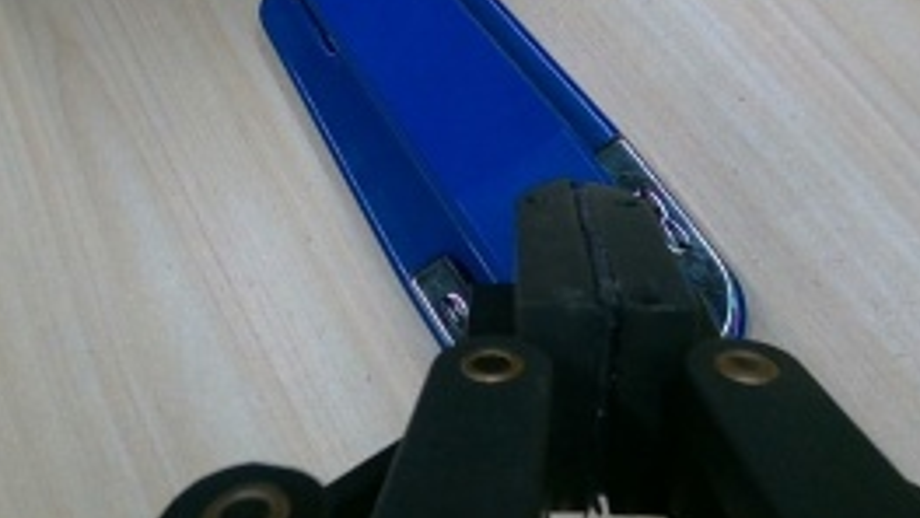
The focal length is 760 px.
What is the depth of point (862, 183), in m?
0.17
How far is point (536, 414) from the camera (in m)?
0.06
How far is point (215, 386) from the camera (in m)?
0.17
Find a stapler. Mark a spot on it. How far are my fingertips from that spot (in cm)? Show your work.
Where the fingertips would meet: pixel (569, 243), depth: about 11.2 cm
Stapler: pixel (453, 113), depth: about 16.5 cm
Forward = object depth - fingertip depth = 16.5 - 11.2 = 5.3 cm
Right of the fingertips: about -2.1 cm
Down from the fingertips: about -2.5 cm
Total distance = sqrt(forward^2 + right^2 + down^2) = sqrt(5.3^2 + (-2.1)^2 + (-2.5)^2) = 6.2 cm
